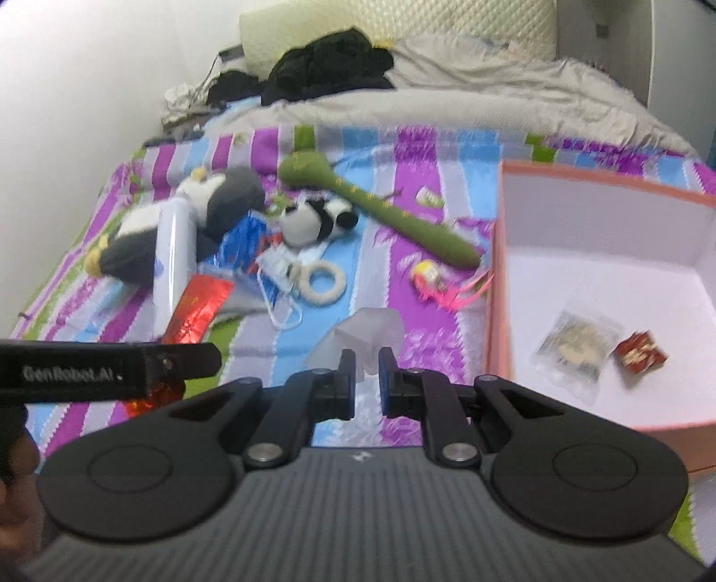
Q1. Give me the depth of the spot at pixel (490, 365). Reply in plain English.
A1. Depth: 234 millimetres.

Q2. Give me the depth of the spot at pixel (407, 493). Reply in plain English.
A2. Depth: 50 millimetres.

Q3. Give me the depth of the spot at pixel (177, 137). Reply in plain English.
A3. Depth: 897 millimetres.

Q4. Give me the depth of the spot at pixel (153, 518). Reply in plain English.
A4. Depth: 36 millimetres.

